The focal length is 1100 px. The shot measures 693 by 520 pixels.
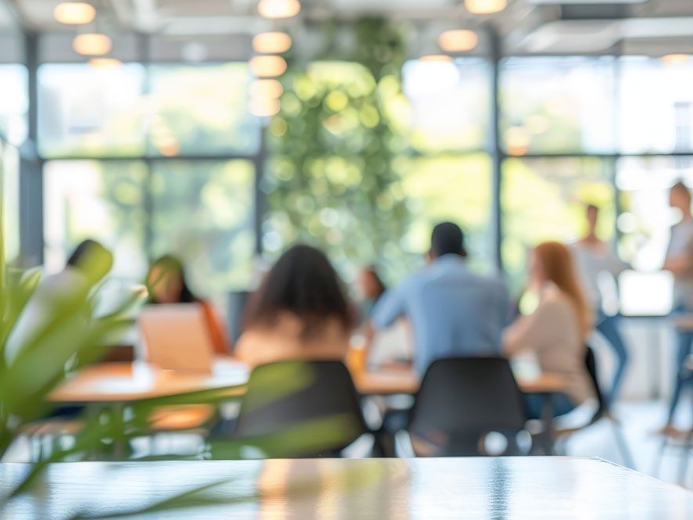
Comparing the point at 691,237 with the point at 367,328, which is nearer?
the point at 367,328

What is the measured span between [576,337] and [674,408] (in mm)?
2870

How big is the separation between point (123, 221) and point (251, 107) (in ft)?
5.05

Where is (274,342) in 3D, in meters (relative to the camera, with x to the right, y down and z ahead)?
(-0.23, 0.27, 3.59)

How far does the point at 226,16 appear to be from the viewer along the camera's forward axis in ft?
29.4

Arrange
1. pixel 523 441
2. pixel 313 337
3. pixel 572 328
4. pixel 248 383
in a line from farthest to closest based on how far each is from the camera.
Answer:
pixel 523 441 > pixel 572 328 > pixel 313 337 > pixel 248 383

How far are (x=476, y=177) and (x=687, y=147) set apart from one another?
78.3 inches

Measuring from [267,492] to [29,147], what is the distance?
29.4 feet

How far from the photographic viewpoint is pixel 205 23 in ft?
30.1

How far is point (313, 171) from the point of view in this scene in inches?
372

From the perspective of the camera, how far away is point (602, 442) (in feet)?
24.2

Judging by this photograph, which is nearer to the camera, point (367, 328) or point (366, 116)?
point (367, 328)

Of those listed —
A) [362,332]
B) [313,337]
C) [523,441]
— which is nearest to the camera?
[313,337]

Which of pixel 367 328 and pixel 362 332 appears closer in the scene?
pixel 367 328

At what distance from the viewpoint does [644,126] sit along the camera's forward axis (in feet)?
33.4

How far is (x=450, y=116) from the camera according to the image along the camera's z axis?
10.0 meters

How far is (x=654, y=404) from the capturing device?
9.80m

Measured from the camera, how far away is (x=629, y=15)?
8.86 meters

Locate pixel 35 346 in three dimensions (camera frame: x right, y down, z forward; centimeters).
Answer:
(-16, 5, 58)

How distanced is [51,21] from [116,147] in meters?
1.22

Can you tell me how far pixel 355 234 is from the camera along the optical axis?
9.39 m

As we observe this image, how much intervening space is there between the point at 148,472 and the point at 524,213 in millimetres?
9190

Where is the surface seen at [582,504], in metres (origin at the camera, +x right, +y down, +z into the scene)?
(0.22, 0.22, 1.01)
